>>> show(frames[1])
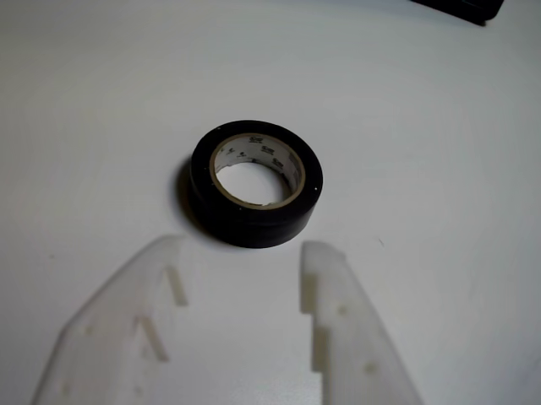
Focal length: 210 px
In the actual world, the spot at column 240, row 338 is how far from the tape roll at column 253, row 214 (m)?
Straight line: 0.127 m.
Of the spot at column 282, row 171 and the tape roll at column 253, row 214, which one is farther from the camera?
The farther one is the spot at column 282, row 171.
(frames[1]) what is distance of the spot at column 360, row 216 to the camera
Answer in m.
About 0.282 m.
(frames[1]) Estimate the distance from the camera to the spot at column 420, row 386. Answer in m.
Around 0.215 m.
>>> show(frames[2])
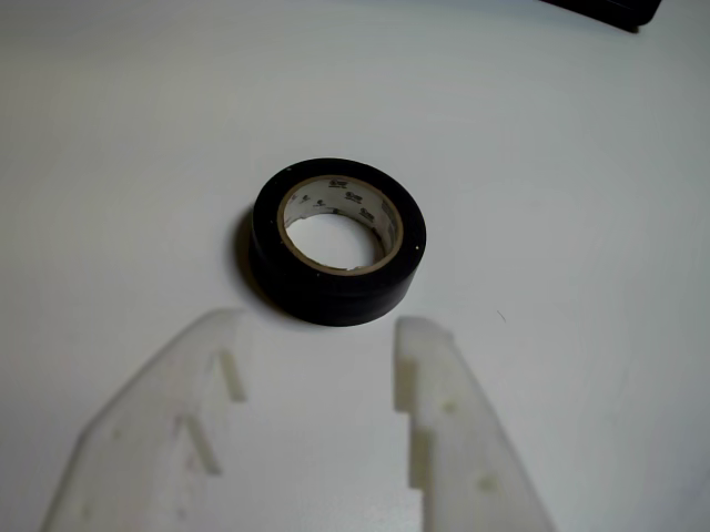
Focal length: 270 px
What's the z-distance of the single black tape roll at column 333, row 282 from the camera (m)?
0.220 m or so.
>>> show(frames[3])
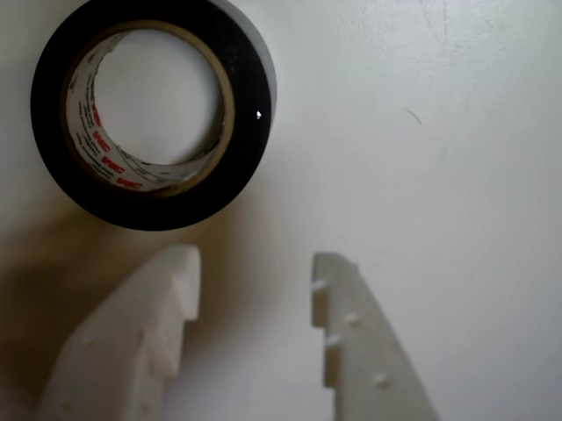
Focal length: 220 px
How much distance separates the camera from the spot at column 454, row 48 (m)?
Around 0.135 m.
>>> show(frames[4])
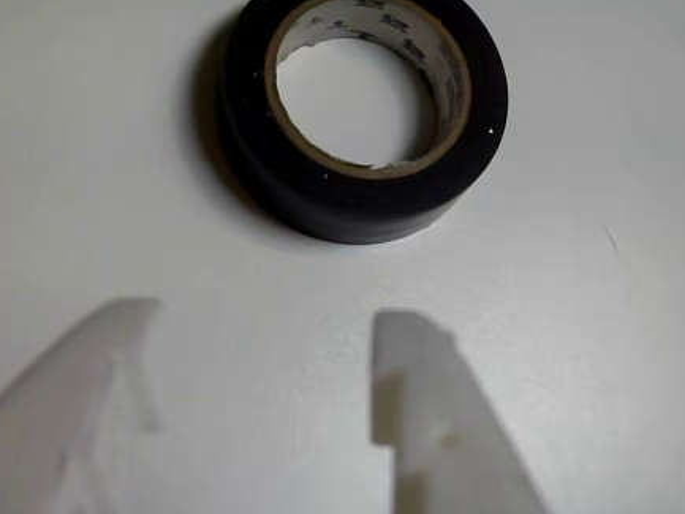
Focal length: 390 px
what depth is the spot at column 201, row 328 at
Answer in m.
Depth: 0.123 m.
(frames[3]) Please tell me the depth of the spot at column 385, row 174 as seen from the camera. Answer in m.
About 0.151 m from the camera.
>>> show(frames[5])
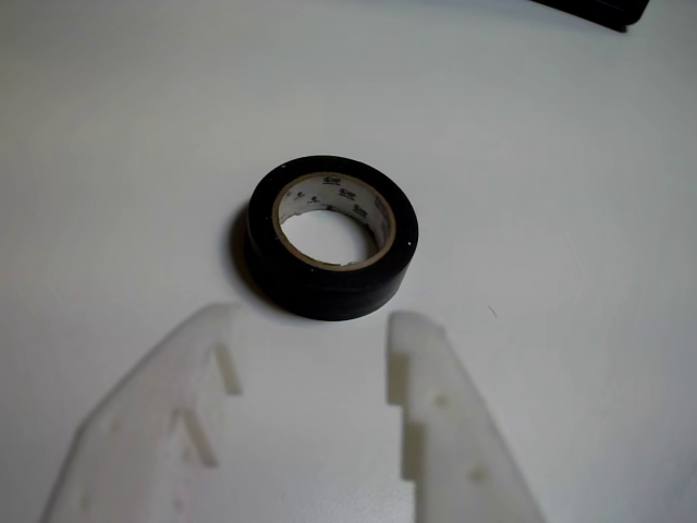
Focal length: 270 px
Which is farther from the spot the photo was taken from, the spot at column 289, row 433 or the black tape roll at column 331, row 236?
That's the black tape roll at column 331, row 236.
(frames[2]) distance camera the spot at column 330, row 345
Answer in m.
The camera is 0.248 m from the spot at column 330, row 345.
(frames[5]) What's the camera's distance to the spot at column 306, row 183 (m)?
Close to 0.255 m.
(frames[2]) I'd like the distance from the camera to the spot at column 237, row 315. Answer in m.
Depth: 0.250 m.
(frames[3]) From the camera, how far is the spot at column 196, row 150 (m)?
0.148 m or so.
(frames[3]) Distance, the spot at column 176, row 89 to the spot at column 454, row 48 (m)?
Close to 0.180 m.
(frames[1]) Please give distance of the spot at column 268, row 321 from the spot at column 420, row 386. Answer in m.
Approximately 0.174 m.
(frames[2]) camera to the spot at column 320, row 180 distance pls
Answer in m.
Maybe 0.256 m.
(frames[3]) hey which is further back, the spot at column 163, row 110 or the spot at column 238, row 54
Farther: the spot at column 163, row 110
